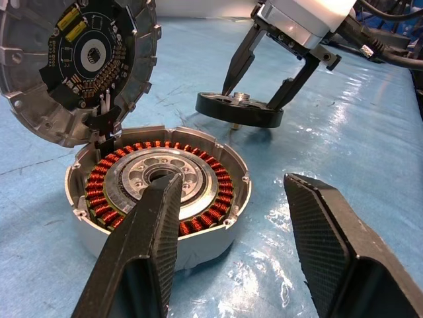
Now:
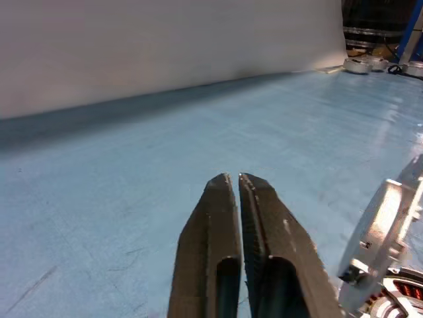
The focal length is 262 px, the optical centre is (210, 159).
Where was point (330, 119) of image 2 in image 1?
[216, 53]
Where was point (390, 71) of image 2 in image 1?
hidden
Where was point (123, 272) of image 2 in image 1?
out of view
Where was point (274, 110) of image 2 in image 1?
[160, 43]
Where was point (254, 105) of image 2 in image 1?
hidden
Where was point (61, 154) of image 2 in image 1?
out of view
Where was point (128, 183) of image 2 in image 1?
out of view
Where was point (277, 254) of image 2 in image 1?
on the gripper
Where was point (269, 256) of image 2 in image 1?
on the gripper
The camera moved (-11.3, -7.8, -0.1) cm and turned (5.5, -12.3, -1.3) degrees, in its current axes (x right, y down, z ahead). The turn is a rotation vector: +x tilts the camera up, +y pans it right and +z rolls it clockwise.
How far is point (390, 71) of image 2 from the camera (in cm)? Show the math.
Same point in image 1: hidden, so can't triangulate
Depth ≈ 89.6 cm
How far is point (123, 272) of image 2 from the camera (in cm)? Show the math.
Same point in image 1: out of view, so can't triangulate
Depth ≈ 20.4 cm
